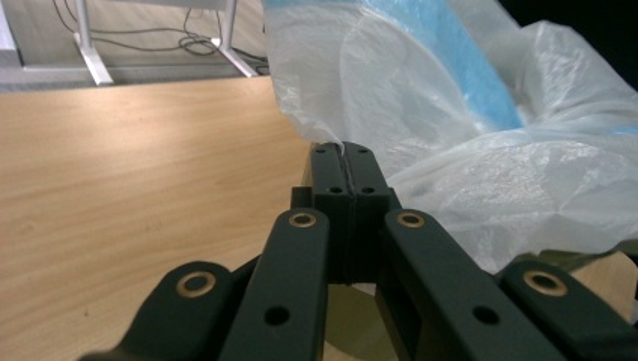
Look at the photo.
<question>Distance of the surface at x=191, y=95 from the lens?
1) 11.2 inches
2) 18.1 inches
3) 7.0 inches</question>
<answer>2</answer>
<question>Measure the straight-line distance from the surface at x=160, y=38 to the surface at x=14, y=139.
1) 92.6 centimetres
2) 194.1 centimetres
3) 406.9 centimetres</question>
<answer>2</answer>
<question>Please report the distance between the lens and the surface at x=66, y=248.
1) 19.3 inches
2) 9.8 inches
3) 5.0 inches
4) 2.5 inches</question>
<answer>2</answer>
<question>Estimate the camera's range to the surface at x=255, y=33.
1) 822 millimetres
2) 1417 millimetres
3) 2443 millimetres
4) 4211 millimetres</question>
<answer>3</answer>
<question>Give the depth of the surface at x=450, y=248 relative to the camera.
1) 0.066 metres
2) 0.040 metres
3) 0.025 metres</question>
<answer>1</answer>
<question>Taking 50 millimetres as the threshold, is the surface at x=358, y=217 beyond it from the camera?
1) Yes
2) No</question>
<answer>1</answer>
